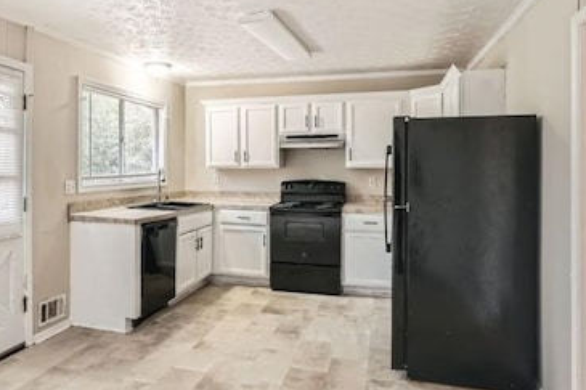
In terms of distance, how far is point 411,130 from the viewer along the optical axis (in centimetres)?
303

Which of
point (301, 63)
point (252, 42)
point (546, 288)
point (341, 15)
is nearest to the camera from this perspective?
point (546, 288)

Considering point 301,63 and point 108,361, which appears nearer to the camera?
point 108,361

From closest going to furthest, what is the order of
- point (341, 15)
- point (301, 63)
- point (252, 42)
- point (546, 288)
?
point (546, 288)
point (341, 15)
point (252, 42)
point (301, 63)

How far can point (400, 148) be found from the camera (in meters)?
3.13

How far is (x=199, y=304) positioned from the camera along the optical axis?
4.61m

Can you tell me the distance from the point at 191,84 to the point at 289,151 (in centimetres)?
156

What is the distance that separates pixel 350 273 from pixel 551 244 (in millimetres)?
2521

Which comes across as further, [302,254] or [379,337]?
[302,254]

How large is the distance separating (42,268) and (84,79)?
1.66 metres

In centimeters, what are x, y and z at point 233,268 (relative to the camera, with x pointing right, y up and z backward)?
(-70, -84, -528)

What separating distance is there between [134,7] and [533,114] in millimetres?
2618

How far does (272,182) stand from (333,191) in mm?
797

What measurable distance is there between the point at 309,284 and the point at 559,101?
10.4 feet

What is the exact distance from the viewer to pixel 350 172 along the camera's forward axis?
5550 mm

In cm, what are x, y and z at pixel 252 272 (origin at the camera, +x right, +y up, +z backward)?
(-48, -86, -524)

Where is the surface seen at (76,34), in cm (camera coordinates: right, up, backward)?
(-179, 132, -353)

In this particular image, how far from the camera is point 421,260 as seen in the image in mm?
3052

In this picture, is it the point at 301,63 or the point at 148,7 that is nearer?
the point at 148,7

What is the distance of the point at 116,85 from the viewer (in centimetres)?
434

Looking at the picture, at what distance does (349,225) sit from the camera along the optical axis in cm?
500

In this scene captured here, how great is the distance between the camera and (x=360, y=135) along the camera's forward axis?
17.2 ft

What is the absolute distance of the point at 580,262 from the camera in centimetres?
233
